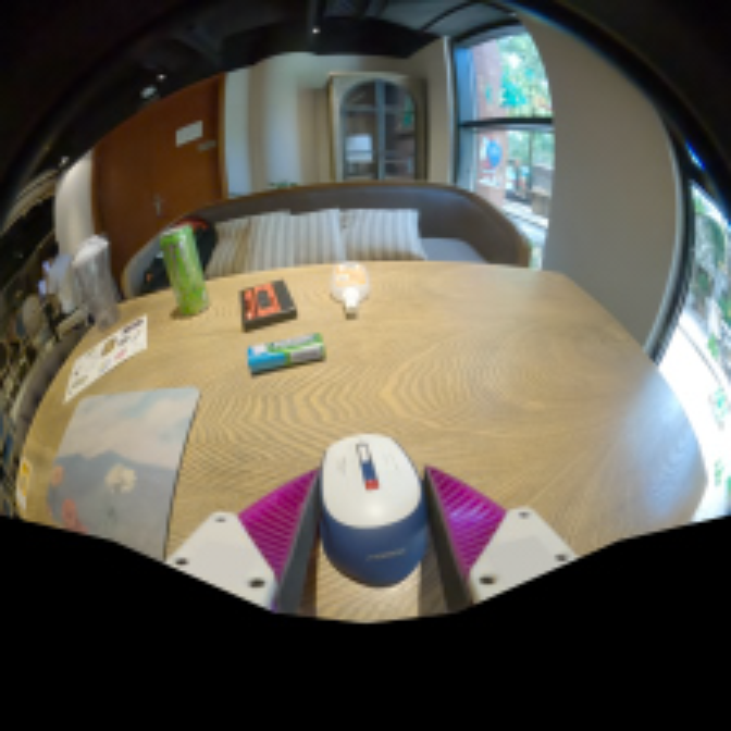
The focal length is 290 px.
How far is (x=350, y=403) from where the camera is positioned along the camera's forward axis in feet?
0.852

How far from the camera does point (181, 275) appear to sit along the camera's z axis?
36.0 centimetres

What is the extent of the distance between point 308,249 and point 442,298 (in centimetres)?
82.1

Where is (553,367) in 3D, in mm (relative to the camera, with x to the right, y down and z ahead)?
(223, 3, 287)

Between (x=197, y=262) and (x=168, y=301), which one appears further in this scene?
(x=168, y=301)

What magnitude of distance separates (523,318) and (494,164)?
1.815 m

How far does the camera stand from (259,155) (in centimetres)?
205.2

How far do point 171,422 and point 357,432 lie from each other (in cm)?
19.1

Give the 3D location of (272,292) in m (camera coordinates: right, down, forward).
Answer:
(-0.143, -0.112, 0.413)

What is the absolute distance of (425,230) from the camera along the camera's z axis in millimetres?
1275

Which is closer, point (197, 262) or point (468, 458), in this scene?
point (468, 458)

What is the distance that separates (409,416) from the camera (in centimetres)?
24.6

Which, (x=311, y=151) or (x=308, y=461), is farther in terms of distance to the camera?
(x=311, y=151)

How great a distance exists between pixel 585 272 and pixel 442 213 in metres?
0.757

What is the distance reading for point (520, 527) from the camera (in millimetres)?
83

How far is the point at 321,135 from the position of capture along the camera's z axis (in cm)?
205.5

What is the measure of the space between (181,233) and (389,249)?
84.1 centimetres

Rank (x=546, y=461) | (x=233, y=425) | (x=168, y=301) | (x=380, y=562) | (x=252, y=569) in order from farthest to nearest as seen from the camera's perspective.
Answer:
(x=168, y=301) → (x=233, y=425) → (x=546, y=461) → (x=380, y=562) → (x=252, y=569)

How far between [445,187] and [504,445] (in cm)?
142.4

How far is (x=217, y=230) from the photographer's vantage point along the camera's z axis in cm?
124.7

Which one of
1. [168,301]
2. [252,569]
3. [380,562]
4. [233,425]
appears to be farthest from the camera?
[168,301]

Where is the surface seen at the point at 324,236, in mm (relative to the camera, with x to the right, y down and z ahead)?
(-172, -533, 1098)

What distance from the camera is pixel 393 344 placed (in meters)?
0.326
